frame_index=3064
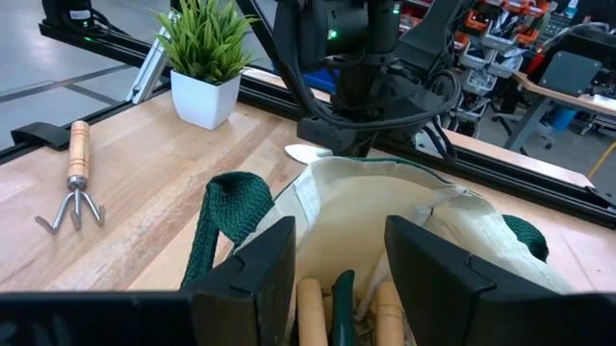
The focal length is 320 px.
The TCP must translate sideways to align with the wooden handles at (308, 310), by 1 cm left.
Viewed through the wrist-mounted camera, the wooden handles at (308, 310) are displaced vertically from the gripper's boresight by 9 cm down.
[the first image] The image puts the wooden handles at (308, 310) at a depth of 20 cm.
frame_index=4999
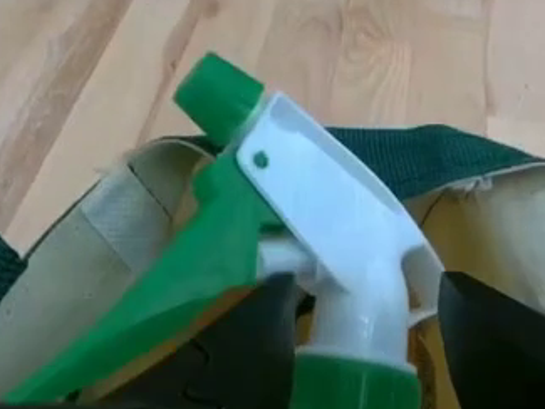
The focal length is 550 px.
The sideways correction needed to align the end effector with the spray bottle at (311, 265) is 1 cm left.
